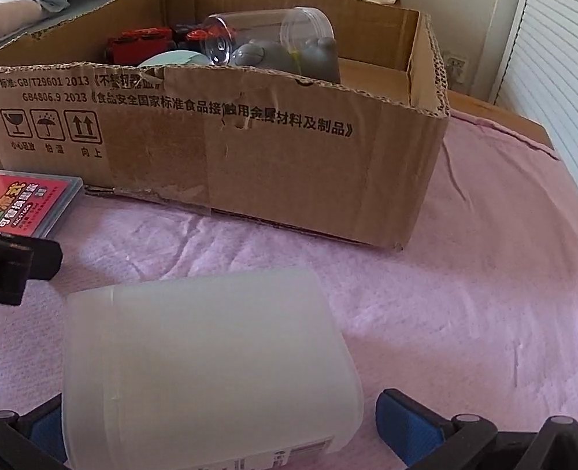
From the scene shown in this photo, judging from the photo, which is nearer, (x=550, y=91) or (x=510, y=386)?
(x=510, y=386)

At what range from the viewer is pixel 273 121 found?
6.71 inches

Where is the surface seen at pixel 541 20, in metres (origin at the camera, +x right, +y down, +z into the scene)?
(0.621, -0.536, 0.821)

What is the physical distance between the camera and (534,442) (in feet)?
0.236

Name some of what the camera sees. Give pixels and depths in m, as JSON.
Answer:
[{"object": "frosted white plastic container", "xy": [207, 374], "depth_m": 0.103}]

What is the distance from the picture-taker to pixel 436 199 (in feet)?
0.818

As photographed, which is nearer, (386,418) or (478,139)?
(386,418)

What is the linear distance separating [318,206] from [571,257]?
0.545 feet

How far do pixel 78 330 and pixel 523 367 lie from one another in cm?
17.9

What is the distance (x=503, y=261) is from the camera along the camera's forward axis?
217mm

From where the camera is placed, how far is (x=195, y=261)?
192mm

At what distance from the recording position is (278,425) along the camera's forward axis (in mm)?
98

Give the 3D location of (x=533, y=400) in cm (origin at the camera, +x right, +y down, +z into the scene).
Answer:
(10.8, 6.6, 15.5)

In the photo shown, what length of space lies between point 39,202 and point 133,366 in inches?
5.58

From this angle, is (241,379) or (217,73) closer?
(241,379)

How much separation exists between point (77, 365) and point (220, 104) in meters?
0.117

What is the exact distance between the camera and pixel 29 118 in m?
0.193

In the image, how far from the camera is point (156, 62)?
267 millimetres
